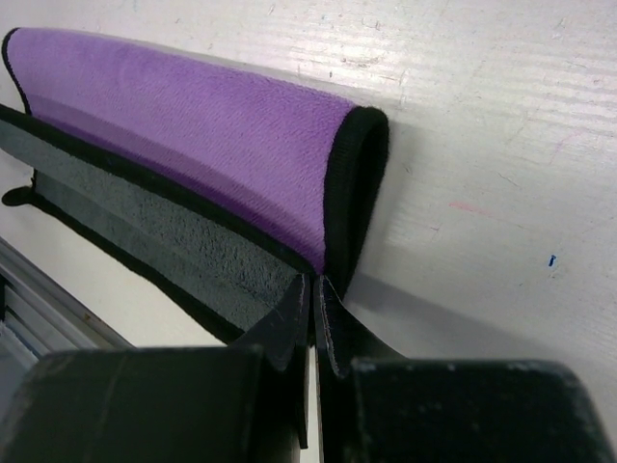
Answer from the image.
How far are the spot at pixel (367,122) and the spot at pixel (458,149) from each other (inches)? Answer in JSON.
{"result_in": 1.4}
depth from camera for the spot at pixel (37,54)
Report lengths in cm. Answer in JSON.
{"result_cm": 24.5}
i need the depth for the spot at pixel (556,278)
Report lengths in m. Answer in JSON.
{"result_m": 0.128}
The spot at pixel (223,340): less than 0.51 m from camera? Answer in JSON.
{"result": true}
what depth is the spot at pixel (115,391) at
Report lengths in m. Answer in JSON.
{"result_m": 0.032}
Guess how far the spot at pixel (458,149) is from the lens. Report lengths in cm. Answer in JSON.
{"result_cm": 13.9}
